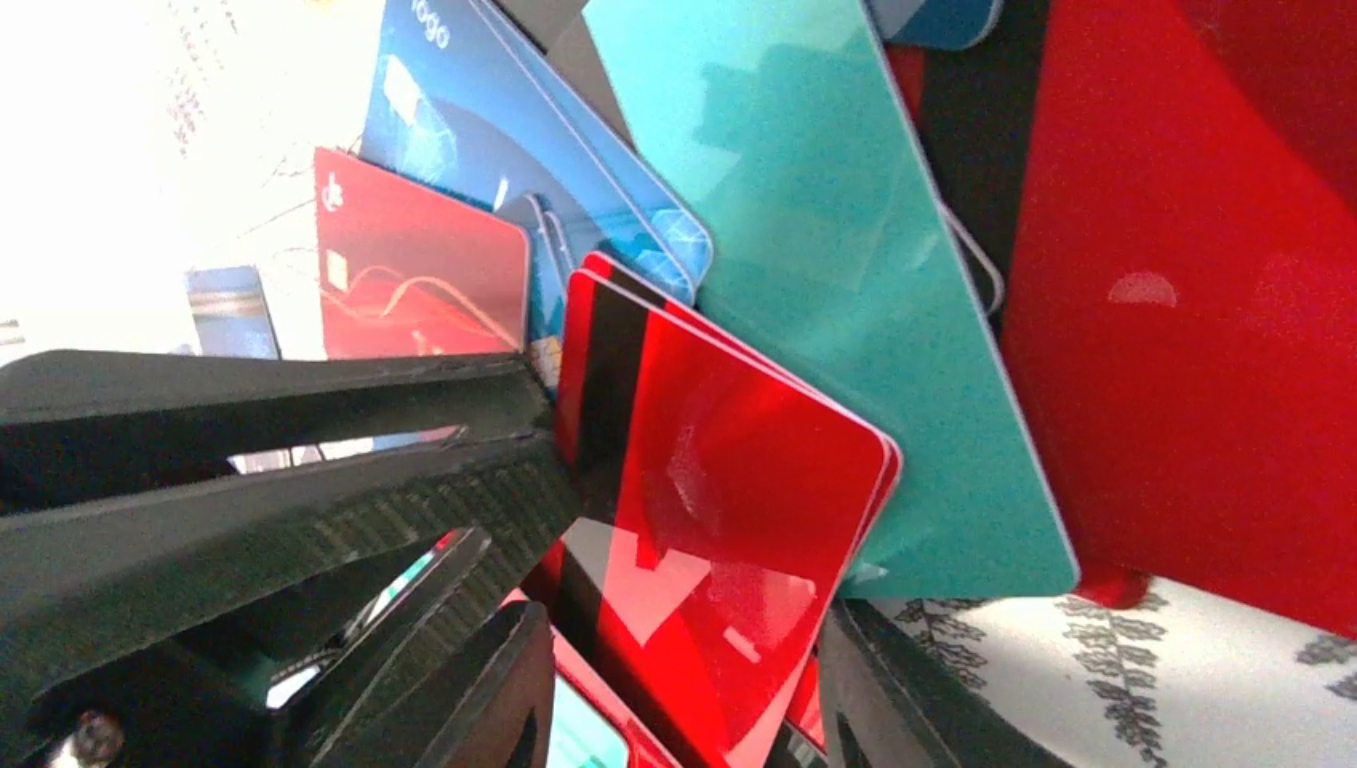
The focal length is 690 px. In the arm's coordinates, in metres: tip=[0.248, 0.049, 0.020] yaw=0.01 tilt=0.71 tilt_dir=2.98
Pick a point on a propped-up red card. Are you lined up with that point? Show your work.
Propped-up red card: pixel (741, 471)
Where the gripper would land if lowered straight down: (722, 613)
Gap right in the image ~ 0.003 m
Gap up in the image ~ 0.024 m
Image right, in the arm's axes = (cos(yaw), sin(yaw)) = (cos(0.01), sin(0.01)) = (1.000, 0.010)
Image up, in the arm's axes = (-sin(yaw), cos(yaw)) = (-0.010, 1.000)
Move = gap right * image right + gap up * image up = 0.003 * (1.000, 0.010) + 0.024 * (-0.010, 1.000) = (0.003, 0.024) m
Target = tip + move = (0.248, 0.049) + (0.003, 0.024) = (0.251, 0.073) m
Length of the move = sqrt(0.003**2 + 0.024**2) = 0.024 m
Lined up (within 0.02 m)? 0.024 >= 0.02, so no
